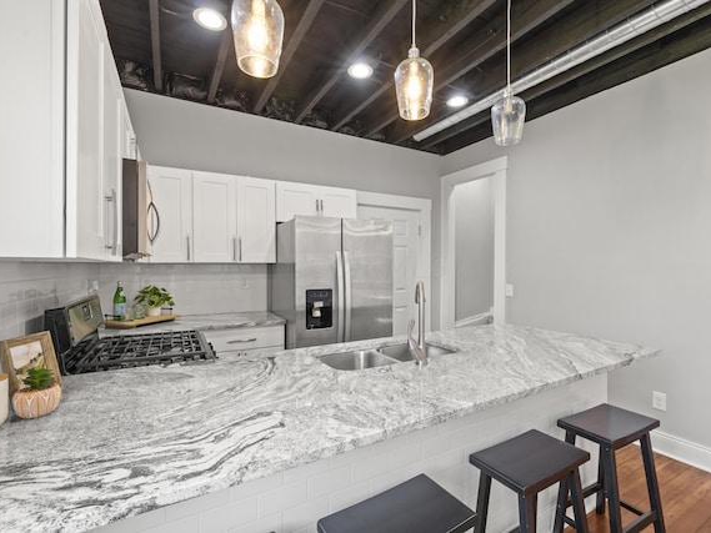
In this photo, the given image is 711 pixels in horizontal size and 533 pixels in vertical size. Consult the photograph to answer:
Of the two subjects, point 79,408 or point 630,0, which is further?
point 630,0

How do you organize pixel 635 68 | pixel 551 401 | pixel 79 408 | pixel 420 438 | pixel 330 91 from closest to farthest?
1. pixel 79 408
2. pixel 420 438
3. pixel 551 401
4. pixel 635 68
5. pixel 330 91

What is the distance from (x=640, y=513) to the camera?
1707 mm

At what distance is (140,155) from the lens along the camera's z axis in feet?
10.2

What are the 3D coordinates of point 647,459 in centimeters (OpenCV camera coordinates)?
(140, 92, 168)

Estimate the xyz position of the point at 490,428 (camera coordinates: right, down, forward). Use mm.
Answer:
(589, 707, 1554)

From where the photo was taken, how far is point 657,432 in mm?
2560

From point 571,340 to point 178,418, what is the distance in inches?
77.5

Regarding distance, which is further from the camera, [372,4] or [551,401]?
[372,4]

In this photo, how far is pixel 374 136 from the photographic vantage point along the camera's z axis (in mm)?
4281

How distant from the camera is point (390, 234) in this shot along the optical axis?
336cm

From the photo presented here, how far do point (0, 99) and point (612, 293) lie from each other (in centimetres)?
359

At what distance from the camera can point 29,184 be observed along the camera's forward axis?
971mm

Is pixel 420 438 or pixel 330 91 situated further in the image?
pixel 330 91

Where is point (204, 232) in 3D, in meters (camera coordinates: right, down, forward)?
(-1.29, -0.29, 3.14)

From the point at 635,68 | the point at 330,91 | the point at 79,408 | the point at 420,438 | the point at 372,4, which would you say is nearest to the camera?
the point at 79,408

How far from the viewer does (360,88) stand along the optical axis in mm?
3268

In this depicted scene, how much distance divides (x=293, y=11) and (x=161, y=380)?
7.28ft

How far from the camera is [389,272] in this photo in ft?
11.0

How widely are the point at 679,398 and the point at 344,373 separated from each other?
2606mm

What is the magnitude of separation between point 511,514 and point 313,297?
1967 millimetres

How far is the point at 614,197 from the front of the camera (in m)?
2.85

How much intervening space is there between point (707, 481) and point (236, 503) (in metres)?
2.90
